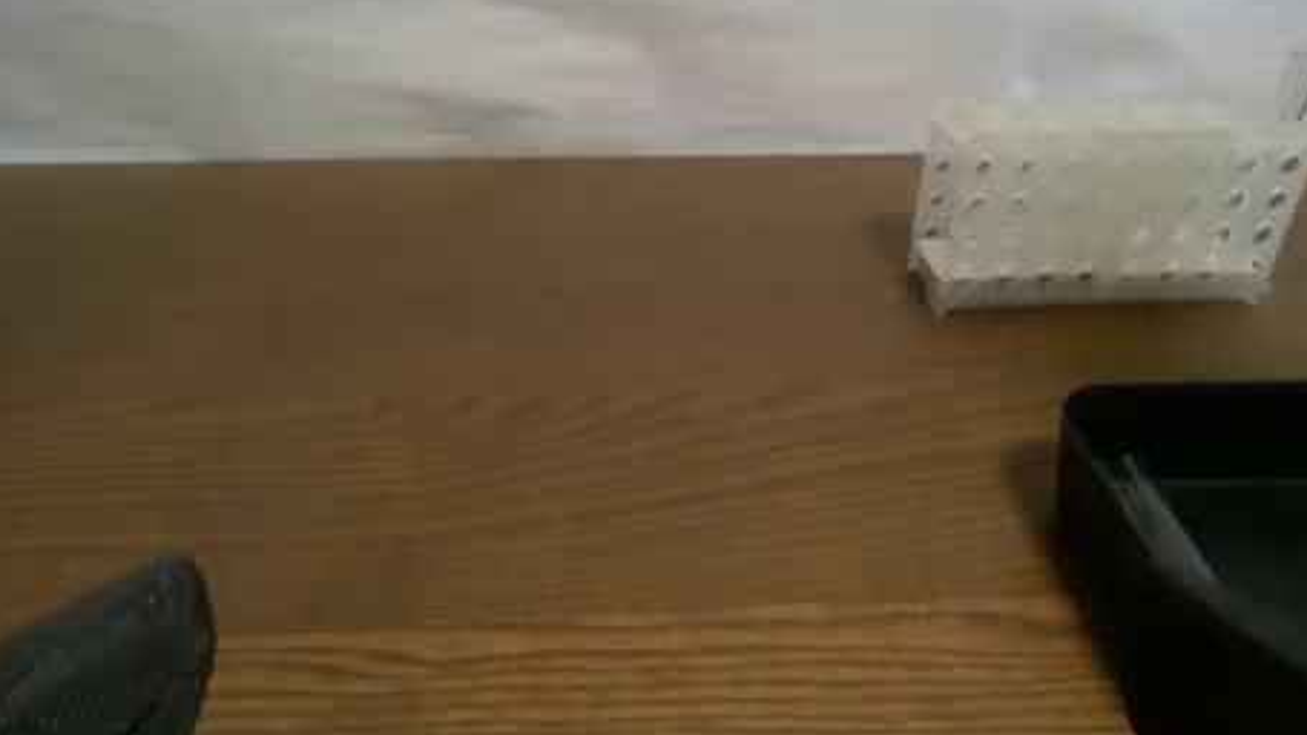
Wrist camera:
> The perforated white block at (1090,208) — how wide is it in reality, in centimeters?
9.8 cm or so.
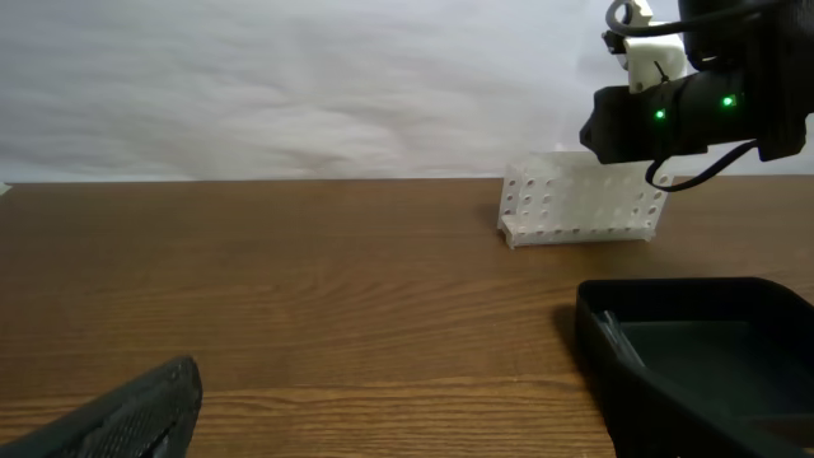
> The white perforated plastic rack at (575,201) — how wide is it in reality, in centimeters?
10.4 cm or so.
